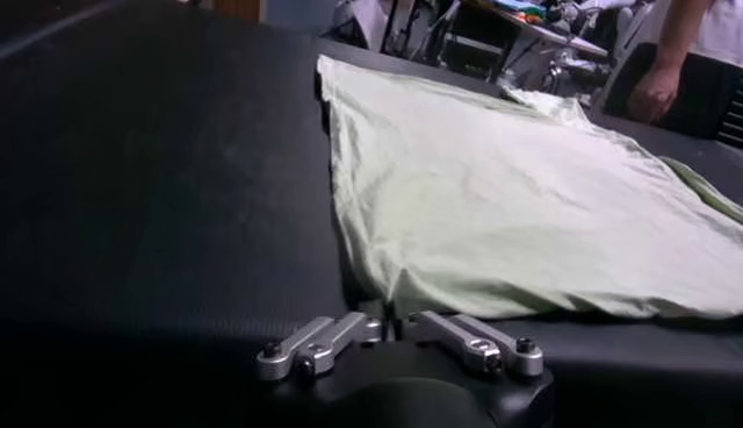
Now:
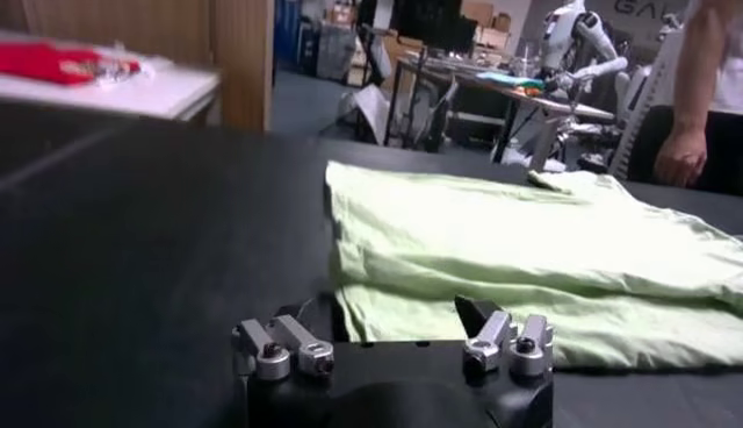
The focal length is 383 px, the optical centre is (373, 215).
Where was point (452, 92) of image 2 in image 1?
[452, 11]
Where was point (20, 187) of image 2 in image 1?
[45, 42]
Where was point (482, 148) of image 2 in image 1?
[477, 77]
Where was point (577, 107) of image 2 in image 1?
[573, 40]
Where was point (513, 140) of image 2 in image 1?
[509, 71]
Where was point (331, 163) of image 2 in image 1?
[322, 56]
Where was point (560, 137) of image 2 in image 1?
[553, 72]
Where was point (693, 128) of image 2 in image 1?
[670, 65]
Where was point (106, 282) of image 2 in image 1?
[138, 123]
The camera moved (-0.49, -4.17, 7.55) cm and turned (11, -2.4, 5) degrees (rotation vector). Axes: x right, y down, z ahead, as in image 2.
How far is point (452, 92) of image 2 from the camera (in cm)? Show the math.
Match in image 1: (452, 11)
Lens distortion: small
Corrected for the turn = (452, 11) rotated by (-11, 2.4, -5) degrees = (448, 90)
Parallax in x = 448 − 452 = -4 px, too small to triangulate
Estimated depth ≈ 218.4 cm
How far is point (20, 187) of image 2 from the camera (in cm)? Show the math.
Match in image 1: (45, 42)
Lens distortion: small
Corrected for the turn = (45, 42) rotated by (-11, 2.4, -5) degrees = (80, 154)
Parallax in x = 80 − 20 = 60 px
Pixels from centre = 80 − 373 = -293 px
Depth = (focal length × move right − pixels from centre × move ahead) ÷ parallax = (383 × (-0.49) − (-293) × 7.55) ÷ 60 = (-187.67 − (-2212.15)) ÷ 60 = 2024.48 ÷ 60 = 33.7 cm
